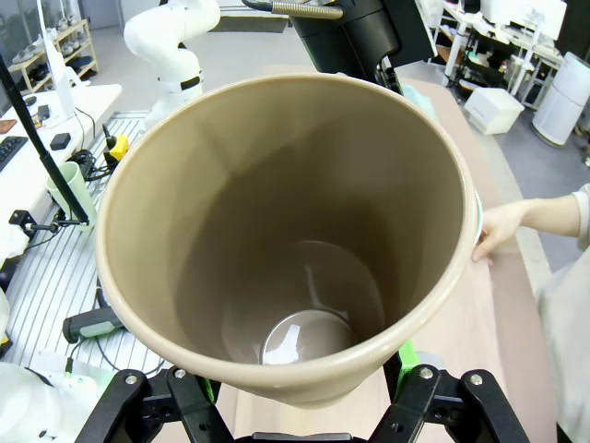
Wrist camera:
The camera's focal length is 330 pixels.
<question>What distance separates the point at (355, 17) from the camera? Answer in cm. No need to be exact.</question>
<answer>17</answer>
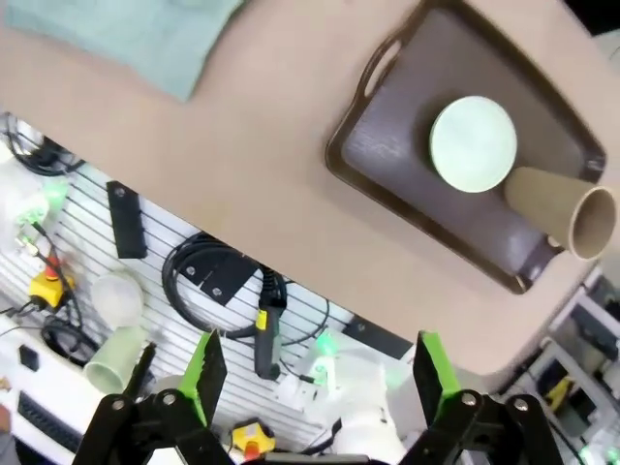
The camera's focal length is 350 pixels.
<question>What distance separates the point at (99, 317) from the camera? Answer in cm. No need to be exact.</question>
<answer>65</answer>
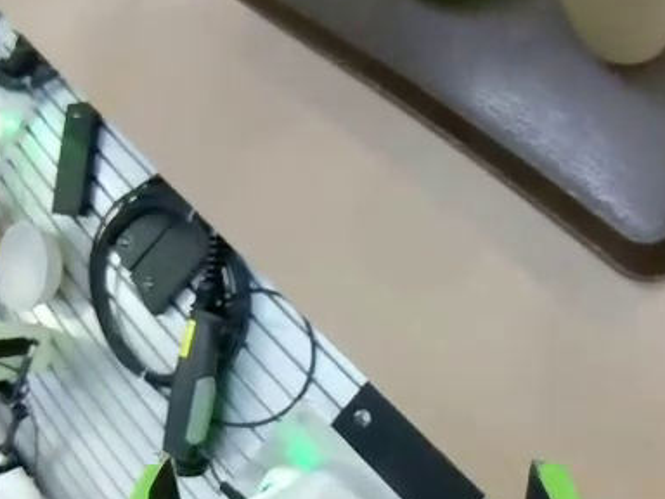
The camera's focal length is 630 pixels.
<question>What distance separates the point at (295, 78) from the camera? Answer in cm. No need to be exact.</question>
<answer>46</answer>
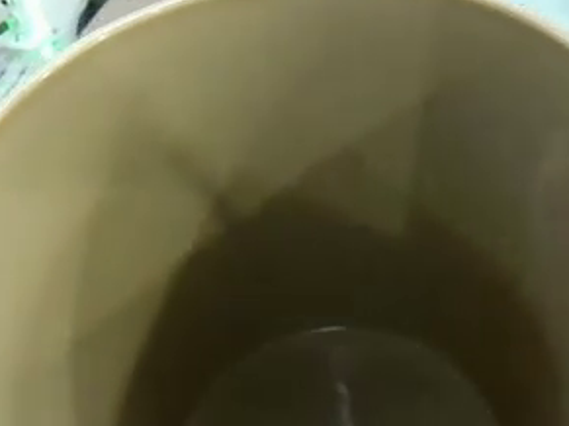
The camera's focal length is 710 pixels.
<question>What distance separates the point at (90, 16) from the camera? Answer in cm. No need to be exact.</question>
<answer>87</answer>
